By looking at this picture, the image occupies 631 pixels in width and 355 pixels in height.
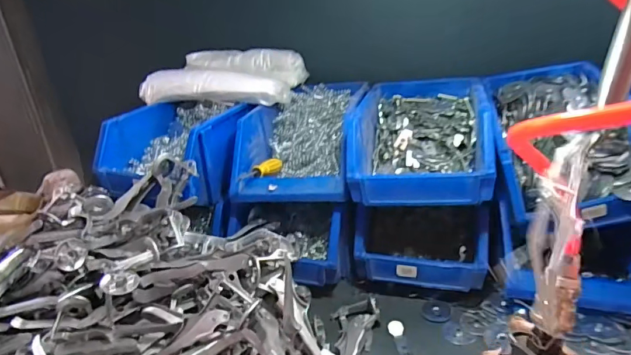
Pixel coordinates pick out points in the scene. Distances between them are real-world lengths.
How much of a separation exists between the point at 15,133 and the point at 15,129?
0.015 m

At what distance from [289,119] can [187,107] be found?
21.7 centimetres

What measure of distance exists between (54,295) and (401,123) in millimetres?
620

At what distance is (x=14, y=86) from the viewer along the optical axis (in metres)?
1.440

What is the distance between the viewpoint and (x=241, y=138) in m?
0.703

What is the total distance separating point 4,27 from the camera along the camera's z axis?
1.330 metres

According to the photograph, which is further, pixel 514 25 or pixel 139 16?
pixel 139 16

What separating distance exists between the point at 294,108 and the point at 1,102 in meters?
1.242

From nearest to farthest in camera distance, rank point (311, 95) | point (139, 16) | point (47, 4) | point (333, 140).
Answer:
point (333, 140), point (311, 95), point (47, 4), point (139, 16)

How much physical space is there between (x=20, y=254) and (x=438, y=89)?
77.5 cm

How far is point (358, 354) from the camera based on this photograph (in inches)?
21.88

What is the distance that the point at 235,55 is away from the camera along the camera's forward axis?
0.929 m

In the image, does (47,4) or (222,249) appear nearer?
(222,249)

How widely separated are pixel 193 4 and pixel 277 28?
11.83 inches

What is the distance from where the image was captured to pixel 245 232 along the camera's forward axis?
0.618m

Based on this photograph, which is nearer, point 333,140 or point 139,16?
point 333,140

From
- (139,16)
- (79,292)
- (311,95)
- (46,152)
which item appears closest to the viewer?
(79,292)

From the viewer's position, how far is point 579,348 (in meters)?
0.534

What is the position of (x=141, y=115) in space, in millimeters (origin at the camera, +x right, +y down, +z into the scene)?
(-337, -119, 807)

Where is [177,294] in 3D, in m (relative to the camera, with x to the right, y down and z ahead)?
(-0.196, 0.167, 0.592)

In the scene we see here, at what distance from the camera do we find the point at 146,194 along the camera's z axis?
0.656 metres

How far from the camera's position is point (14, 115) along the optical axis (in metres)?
1.511

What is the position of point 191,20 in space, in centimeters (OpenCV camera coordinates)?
(-41.9, -53.1, 140.5)
